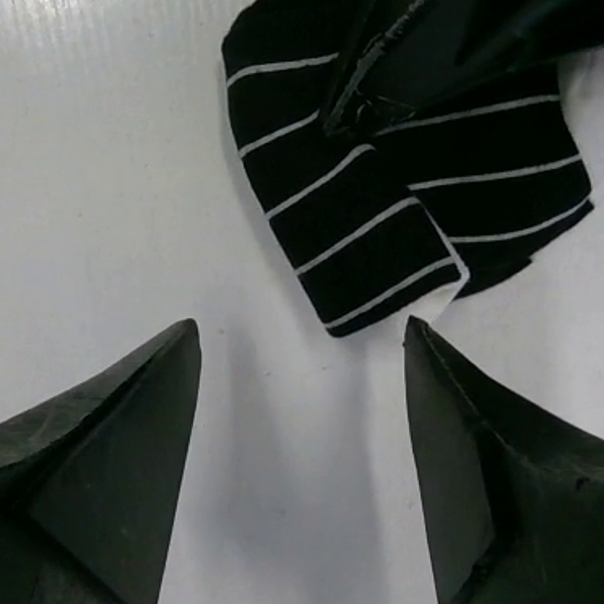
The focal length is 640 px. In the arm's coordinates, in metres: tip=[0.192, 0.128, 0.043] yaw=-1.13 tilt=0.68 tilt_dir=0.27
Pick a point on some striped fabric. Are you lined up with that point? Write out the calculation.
Striped fabric: pixel (476, 182)
Going straight down, the gripper lands at: (287, 294)
Offset right in the picture ≈ 0.051 m
Offset up in the picture ≈ 0.032 m
Picture right, in the arm's axes = (cos(yaw), sin(yaw)) = (cos(-1.13), sin(-1.13)) = (0.427, -0.904)
Picture up, in the arm's axes = (-sin(yaw), cos(yaw)) = (0.904, 0.427)
Move = offset right * picture right + offset up * picture up = 0.051 * (0.427, -0.904) + 0.032 * (0.904, 0.427) = (0.051, -0.032) m
Target = tip + move = (0.192, 0.128) + (0.051, -0.032) = (0.243, 0.096) m
Length of the move = sqrt(0.051^2 + (-0.032)^2) = 0.060 m
Lined up (within 0.02 m)? 0.060 >= 0.02, so no
